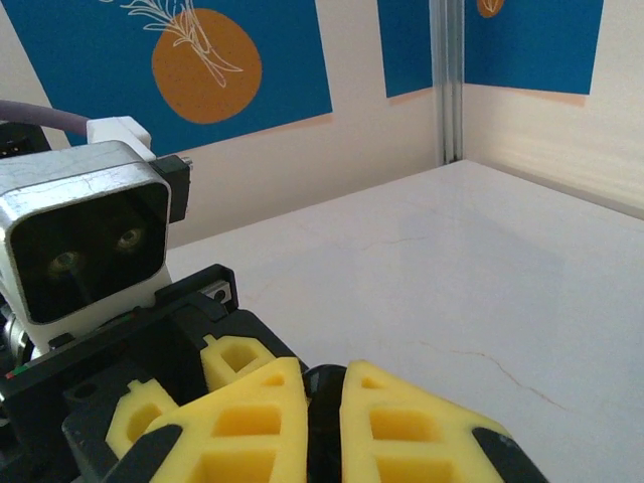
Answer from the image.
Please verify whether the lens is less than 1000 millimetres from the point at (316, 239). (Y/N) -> Y
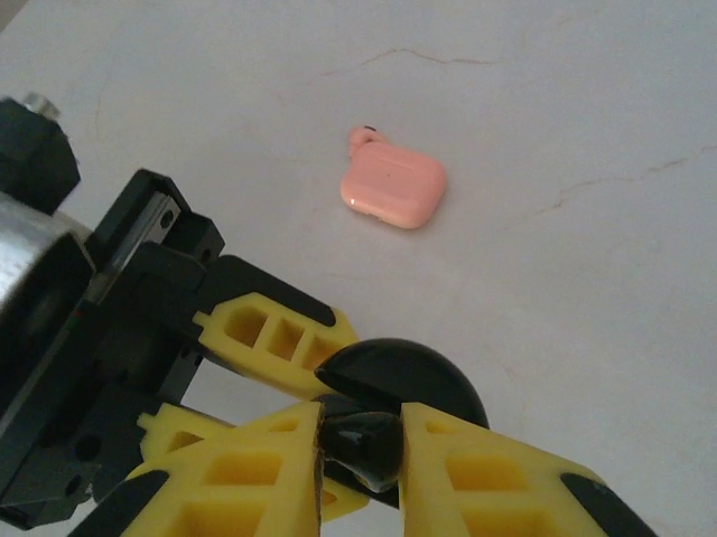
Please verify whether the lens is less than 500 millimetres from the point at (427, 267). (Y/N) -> Y
